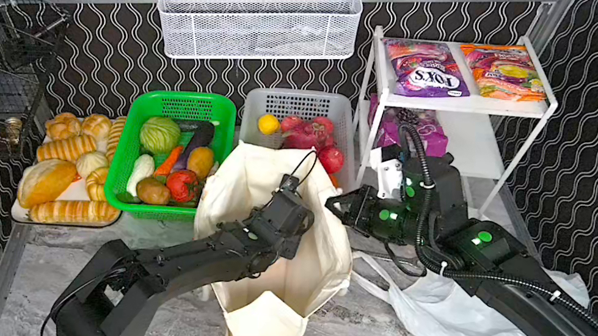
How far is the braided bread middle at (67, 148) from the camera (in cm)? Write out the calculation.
Endpoints: (38, 152), (96, 143)
Actual span ≈ 14.1 cm
Apparent span = √((96 − 38)² + (152 − 143)²) = 59 px
Focal length ≈ 460 px
Depth = focal length × actual span / apparent span = 460 × 14.1 / 59 = 109.9 cm
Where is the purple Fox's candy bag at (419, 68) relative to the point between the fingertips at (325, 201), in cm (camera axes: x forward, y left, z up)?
4.8, -17.5, 23.3
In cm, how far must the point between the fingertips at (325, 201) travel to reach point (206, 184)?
20.0
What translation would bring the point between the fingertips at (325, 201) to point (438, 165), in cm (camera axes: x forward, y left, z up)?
-18.0, -11.2, 5.6
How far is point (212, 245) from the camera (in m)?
0.618
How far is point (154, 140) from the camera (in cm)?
110.2
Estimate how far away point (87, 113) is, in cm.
122.7
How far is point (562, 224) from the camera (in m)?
0.955
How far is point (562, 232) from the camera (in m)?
0.963
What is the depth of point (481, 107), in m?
0.802
